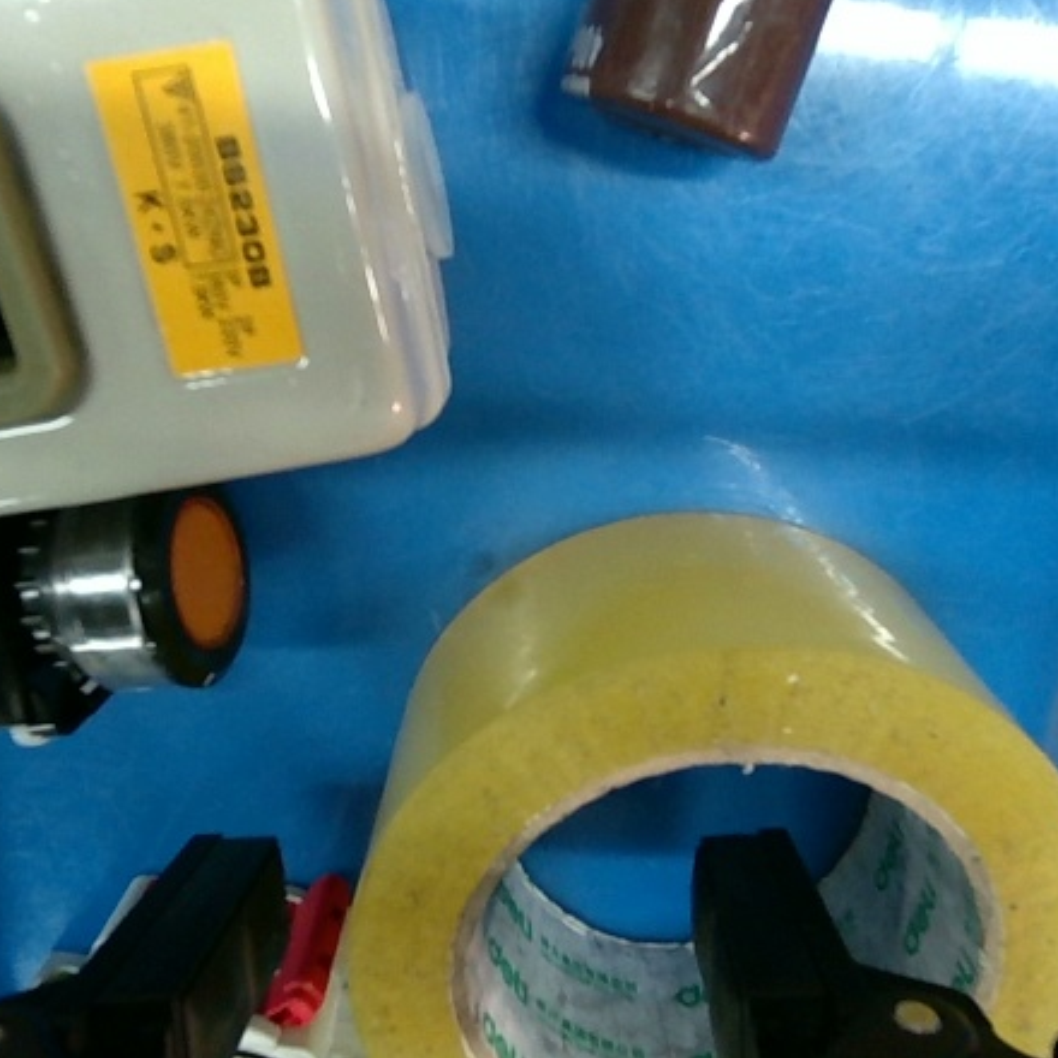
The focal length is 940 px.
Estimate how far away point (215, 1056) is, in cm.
11.7
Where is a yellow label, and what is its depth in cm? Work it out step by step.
Pixel: (174, 107)
Edges: (158, 53), (234, 369)
Apparent size = √((234 - 158)² + (369 - 53)²) = 325 px
Physical size ≈ 3.0 cm
Distance from the camera = focal length × physical size / apparent size = 940 × 3.0 / 325 = 8.7 cm
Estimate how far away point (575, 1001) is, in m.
0.173
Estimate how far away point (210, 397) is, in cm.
9.9
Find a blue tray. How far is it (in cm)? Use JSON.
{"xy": [987, 340], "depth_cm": 14.7}
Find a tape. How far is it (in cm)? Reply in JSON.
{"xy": [662, 643], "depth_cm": 11.8}
